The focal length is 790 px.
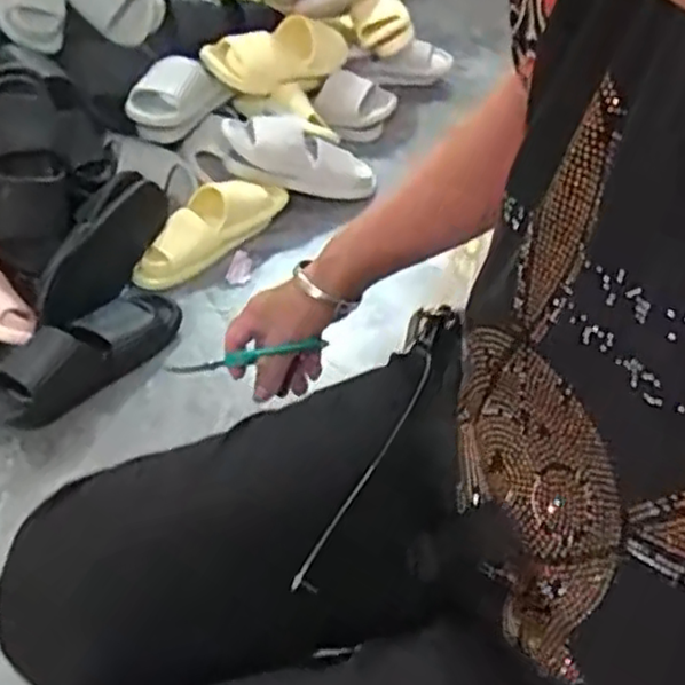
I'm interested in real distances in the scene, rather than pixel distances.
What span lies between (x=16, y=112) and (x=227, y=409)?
0.552m

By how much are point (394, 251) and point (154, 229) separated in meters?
0.745

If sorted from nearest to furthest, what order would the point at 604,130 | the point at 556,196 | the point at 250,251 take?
the point at 604,130, the point at 556,196, the point at 250,251

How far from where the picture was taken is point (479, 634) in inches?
16.74

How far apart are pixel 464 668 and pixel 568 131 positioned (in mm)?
281

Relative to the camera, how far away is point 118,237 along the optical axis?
3.928 ft

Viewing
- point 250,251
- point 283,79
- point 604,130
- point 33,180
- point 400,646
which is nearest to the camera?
point 604,130

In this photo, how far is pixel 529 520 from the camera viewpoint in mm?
328

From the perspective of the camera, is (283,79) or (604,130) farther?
(283,79)

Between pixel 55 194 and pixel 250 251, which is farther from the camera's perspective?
pixel 250 251

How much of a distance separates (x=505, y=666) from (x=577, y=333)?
0.215 m

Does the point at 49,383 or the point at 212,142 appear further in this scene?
the point at 212,142

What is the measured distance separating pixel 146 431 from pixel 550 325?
2.690ft

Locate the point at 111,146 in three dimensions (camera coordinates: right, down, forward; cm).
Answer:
(-39.0, -33.2, 132.8)

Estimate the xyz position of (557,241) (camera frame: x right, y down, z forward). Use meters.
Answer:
(0.081, -0.038, 0.298)

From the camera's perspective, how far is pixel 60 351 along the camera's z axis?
3.380ft

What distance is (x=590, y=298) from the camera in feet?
0.933

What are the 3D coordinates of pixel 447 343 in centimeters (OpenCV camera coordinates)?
(7.5, 0.0, 56.3)

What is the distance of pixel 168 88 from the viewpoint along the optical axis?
137.3cm

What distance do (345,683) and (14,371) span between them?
741 mm

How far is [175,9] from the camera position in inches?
54.67

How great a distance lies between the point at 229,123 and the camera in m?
1.338

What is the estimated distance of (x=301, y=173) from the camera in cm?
134.9
